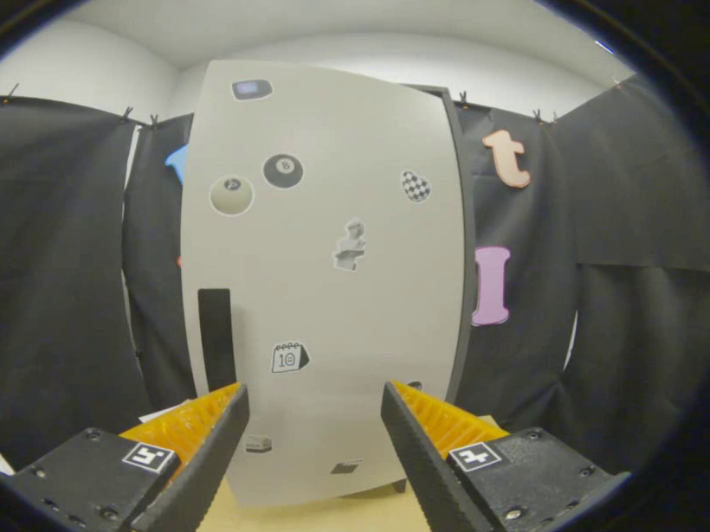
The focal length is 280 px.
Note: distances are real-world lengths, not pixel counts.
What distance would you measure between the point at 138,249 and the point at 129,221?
16.5cm

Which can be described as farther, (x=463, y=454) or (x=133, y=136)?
(x=133, y=136)

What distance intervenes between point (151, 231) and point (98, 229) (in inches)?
9.72

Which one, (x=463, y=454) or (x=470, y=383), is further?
(x=470, y=383)

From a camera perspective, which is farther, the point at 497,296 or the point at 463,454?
the point at 497,296

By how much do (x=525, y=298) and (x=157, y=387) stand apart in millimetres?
1573

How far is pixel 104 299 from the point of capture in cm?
78.7

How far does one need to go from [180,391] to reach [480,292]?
125.2cm

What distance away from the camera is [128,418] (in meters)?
0.749

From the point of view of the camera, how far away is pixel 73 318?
2.095 ft

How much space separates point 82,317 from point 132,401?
485 mm

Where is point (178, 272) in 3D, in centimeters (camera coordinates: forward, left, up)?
(92.8, 66.3, -1.6)

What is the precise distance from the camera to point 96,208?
2.523ft

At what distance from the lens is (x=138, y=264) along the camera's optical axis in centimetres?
91.3

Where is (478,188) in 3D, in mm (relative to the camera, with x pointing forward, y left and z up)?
(978, -478, 342)

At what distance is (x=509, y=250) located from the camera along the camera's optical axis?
961 mm

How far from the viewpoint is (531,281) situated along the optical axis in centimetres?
95.2

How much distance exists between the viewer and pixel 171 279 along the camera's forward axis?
0.923 m

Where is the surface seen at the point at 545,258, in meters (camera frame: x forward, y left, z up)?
(0.949, -0.766, 0.052)

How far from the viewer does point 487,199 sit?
97.4cm

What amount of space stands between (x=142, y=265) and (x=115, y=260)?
0.131 metres
